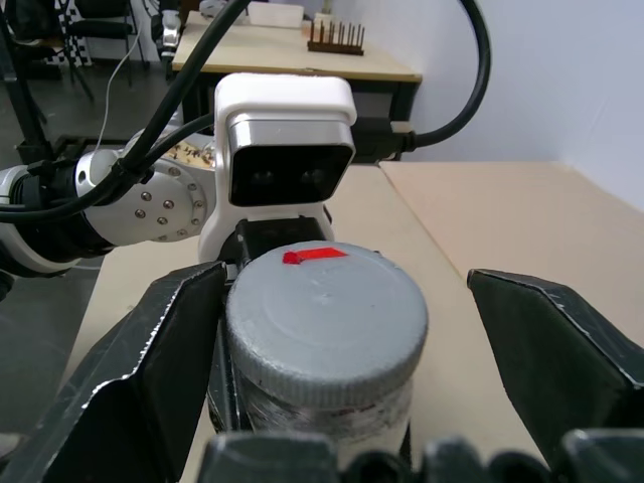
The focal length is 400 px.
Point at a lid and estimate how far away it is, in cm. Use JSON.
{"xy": [327, 331], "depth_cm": 8.1}
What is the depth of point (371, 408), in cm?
7.6
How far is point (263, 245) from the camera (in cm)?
15.0
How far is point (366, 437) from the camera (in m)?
0.08
